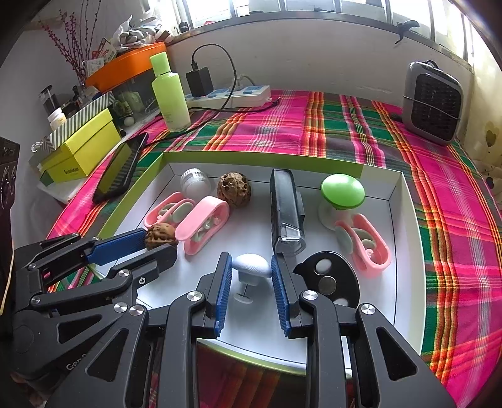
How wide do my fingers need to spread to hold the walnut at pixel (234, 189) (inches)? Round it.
Roughly 1 in

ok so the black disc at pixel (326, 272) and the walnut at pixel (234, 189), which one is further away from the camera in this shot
The walnut

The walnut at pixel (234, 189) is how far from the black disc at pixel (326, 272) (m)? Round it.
Roughly 0.09 m

